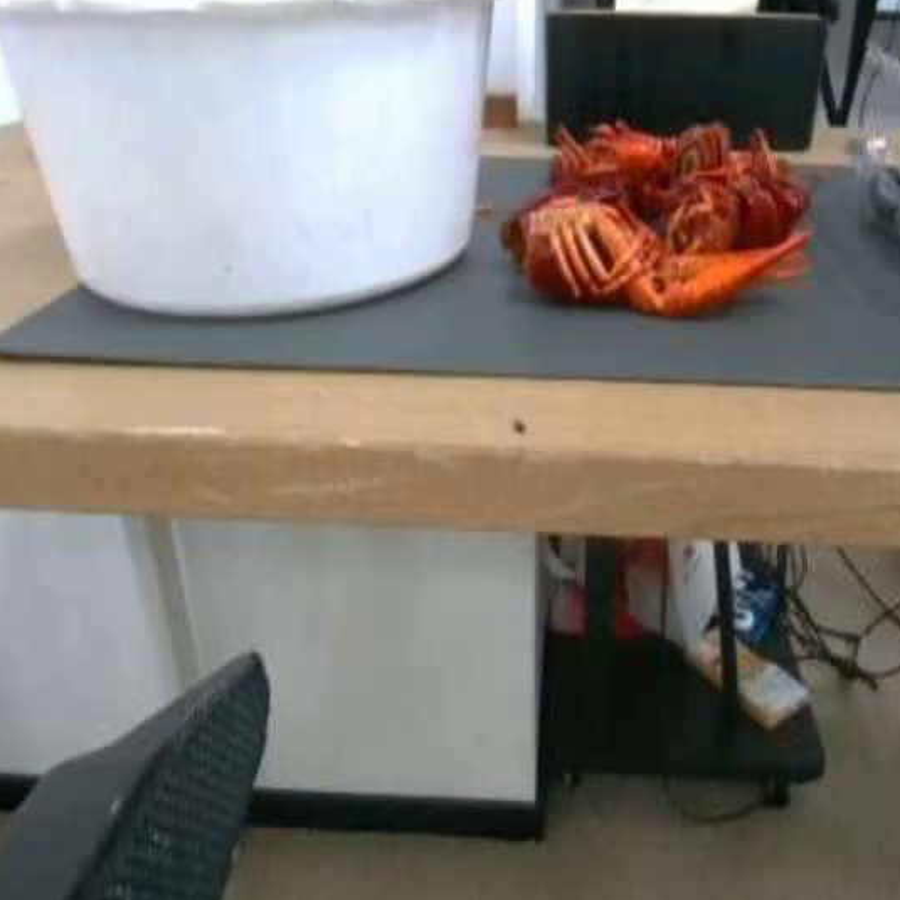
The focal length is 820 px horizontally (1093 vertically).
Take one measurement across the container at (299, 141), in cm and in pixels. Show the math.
Real size ≈ 18.6 cm
Edge pixels: (32, 141), (478, 141)
Size in pixels = 478 - 32 = 446 px
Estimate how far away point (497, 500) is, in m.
0.28
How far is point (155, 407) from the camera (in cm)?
29.5
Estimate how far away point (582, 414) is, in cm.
28.6
